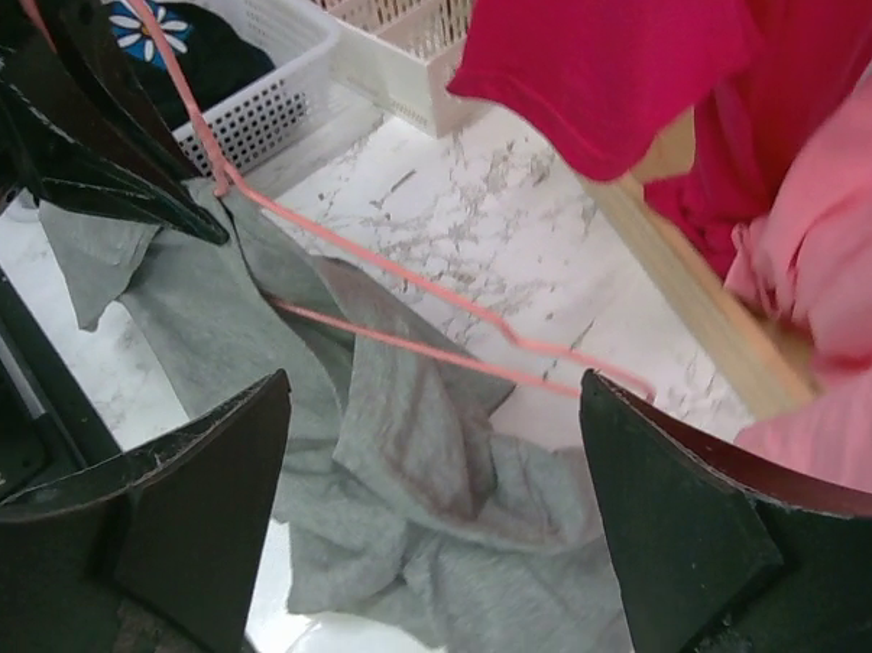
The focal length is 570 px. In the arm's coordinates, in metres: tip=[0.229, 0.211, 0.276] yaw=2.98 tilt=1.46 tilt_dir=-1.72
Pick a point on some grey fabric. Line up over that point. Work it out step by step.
Grey fabric: pixel (441, 529)
Where the gripper would land: (487, 556)
Error right in the image: about -0.023 m
Error up in the image: about 0.010 m
Image right, in the arm's axes = (cos(yaw), sin(yaw)) = (cos(2.98), sin(2.98)) = (-0.987, 0.161)
Image up, in the arm's axes = (-sin(yaw), cos(yaw)) = (-0.161, -0.987)
Move = error right * image right + error up * image up = -0.023 * (-0.987, 0.161) + 0.010 * (-0.161, -0.987) = (0.021, -0.014) m
New position = tip + move = (0.229, 0.211) + (0.021, -0.014) = (0.250, 0.197) m
Distance to move = sqrt(0.021^2 + (-0.014)^2) = 0.025 m
Already lined up (within 0.02 m)? 0.025 >= 0.02, so no
